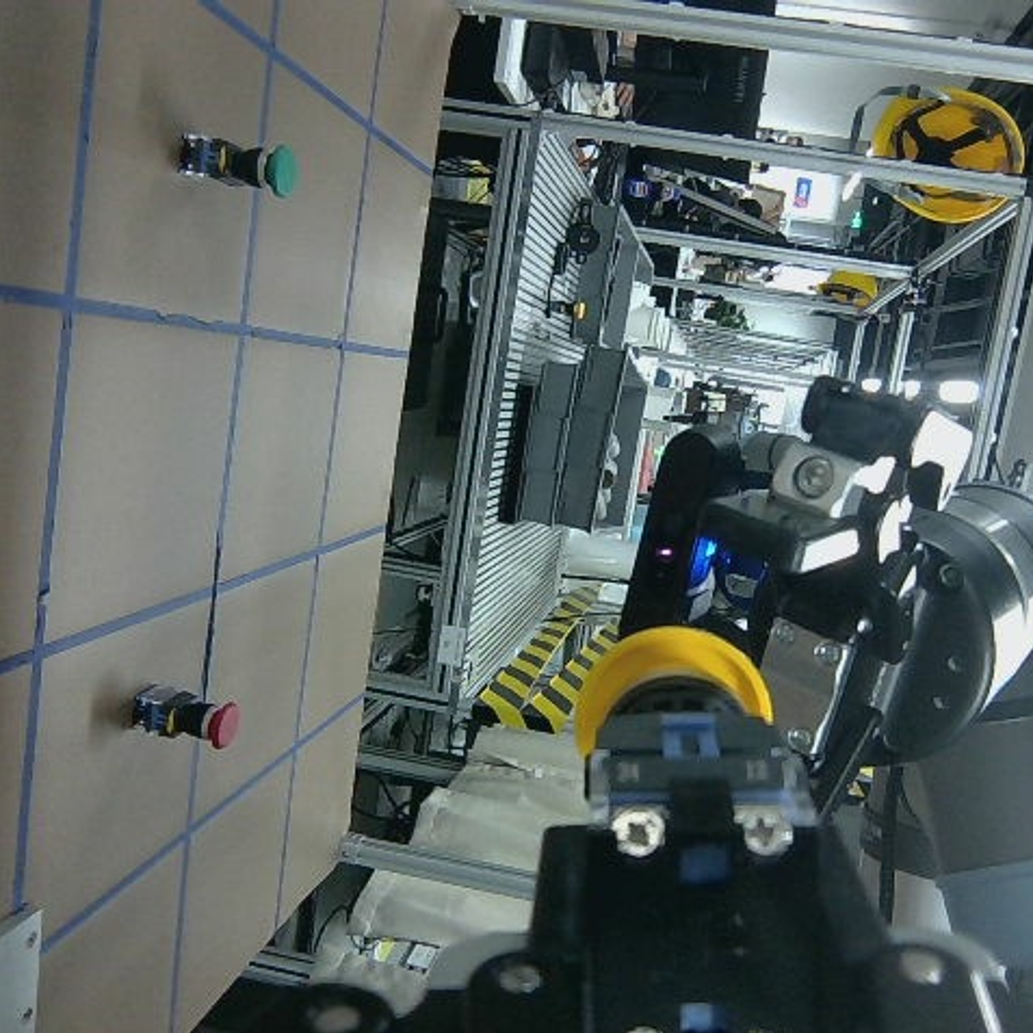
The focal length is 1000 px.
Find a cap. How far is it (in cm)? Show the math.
Pixel: (674, 678)
Opposite edges: (576, 703), (754, 666)
Size in the image = sqrt((754 - 576)^2 + (703 - 666)^2) = 182 px
Real size ≈ 3.5 cm
Depth = focal length * real size / size in the image = 1000 * 3.5 / 182 = 19.2 cm
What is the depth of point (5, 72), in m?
0.568
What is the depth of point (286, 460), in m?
1.031
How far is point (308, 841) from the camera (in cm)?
130.5
